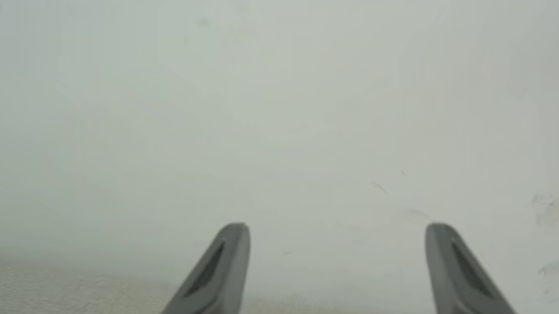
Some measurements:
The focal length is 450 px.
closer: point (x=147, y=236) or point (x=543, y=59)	point (x=543, y=59)
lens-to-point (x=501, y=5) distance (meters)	0.489
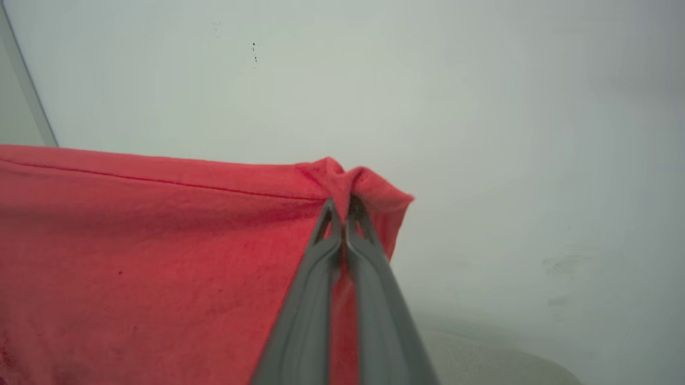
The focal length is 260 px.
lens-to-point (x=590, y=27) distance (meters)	0.361
